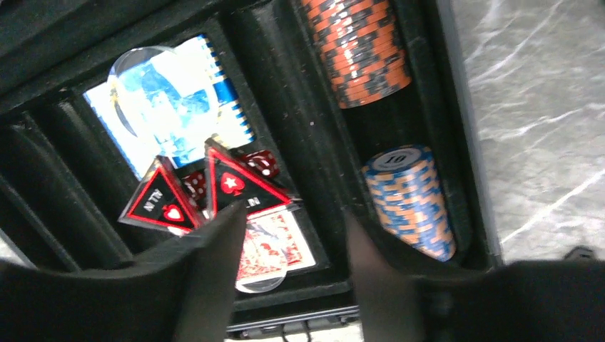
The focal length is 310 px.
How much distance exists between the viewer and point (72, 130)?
0.217m

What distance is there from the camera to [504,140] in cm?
19.5

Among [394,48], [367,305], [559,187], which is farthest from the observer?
[559,187]

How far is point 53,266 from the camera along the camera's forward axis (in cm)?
24.2

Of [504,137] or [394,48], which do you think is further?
[504,137]

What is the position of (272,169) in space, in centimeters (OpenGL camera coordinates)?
(-2.3, 0.0, -19.8)

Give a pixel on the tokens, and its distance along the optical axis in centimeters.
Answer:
(165, 197), 20.6 centimeters

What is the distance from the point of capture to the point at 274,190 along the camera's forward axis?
0.640ft

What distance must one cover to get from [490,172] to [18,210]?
34.2 cm

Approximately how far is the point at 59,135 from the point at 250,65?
0.151m

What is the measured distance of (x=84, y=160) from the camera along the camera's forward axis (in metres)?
0.224

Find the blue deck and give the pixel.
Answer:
[170, 106]

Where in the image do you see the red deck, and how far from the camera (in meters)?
(275, 246), 0.218 meters

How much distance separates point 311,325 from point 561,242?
0.200 metres

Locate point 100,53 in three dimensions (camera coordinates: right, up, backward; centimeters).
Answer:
(-11.1, 6.3, -16.4)

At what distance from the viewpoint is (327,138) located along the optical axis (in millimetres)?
198

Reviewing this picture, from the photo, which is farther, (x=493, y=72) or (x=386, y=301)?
(x=493, y=72)

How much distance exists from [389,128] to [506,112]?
7.2 centimetres

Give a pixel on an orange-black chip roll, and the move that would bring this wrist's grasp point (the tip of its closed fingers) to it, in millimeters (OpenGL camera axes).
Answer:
(356, 50), offset (28, 73, 7)

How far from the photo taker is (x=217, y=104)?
0.179 metres

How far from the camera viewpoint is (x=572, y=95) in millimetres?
178

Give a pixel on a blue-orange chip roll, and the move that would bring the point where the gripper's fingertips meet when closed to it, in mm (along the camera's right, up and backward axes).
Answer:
(410, 199), offset (61, 3, -19)
